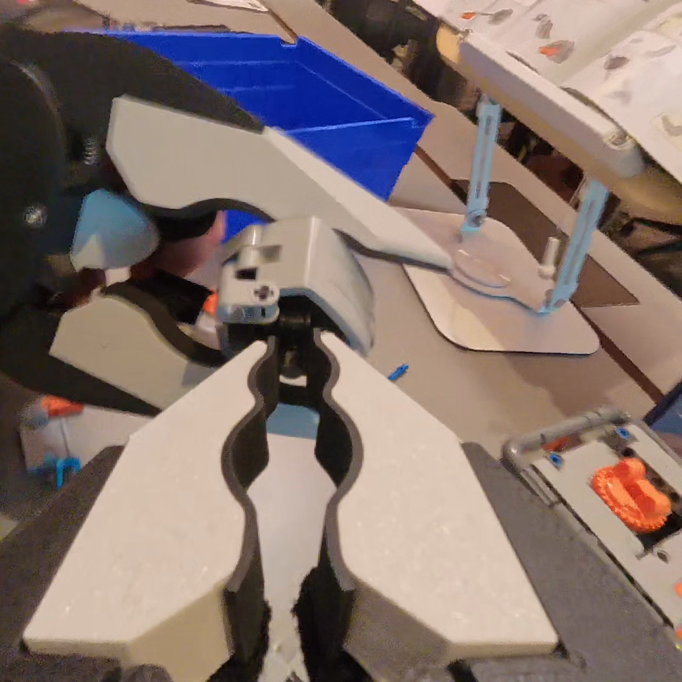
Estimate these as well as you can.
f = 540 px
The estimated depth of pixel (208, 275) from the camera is 17 in.
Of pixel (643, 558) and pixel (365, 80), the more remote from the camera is pixel (365, 80).
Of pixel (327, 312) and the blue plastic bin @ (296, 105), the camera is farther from the blue plastic bin @ (296, 105).
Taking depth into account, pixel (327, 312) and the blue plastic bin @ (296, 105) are 24 in apart.
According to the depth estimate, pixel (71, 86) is 6 in from the camera.
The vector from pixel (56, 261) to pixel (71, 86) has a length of 2 in.
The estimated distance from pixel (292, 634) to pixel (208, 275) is 11 in.
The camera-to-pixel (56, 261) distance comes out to 6 in.
